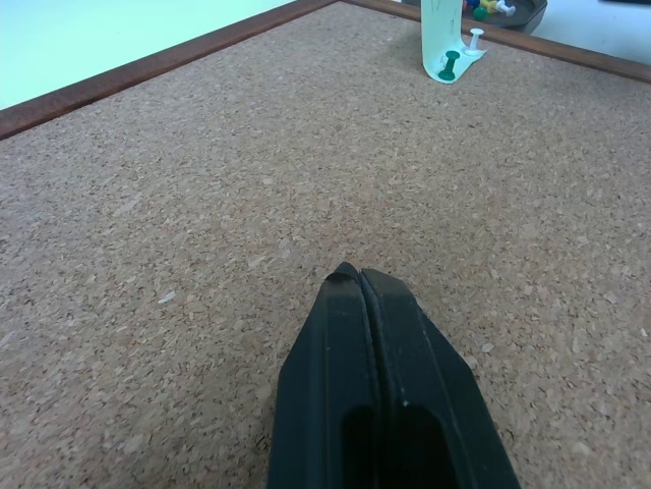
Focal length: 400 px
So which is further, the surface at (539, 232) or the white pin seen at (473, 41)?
The white pin seen at (473, 41).
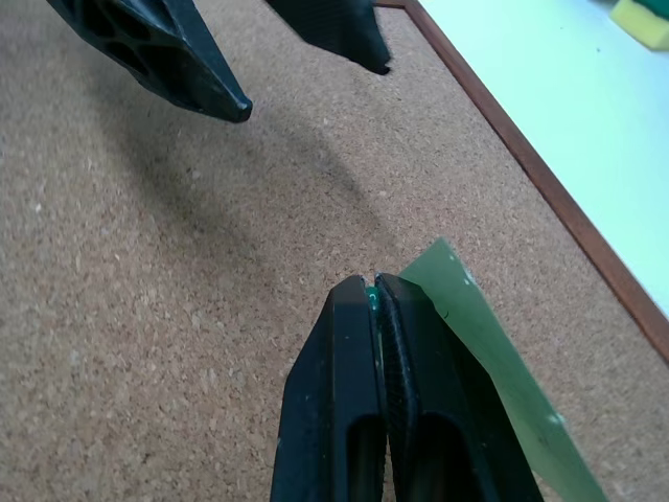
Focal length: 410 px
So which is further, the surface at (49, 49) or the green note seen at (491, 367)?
The surface at (49, 49).
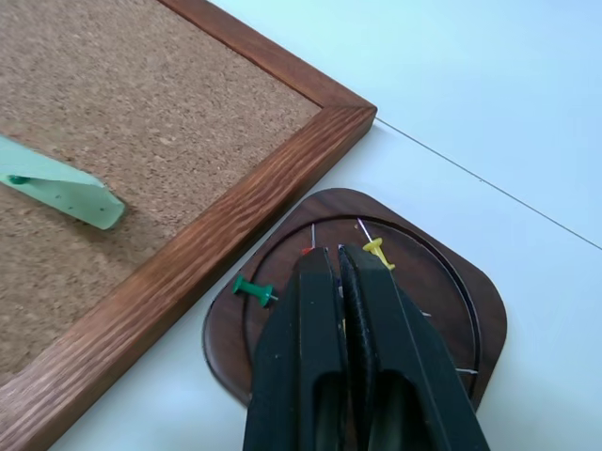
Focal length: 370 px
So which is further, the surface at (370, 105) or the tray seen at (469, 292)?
The surface at (370, 105).
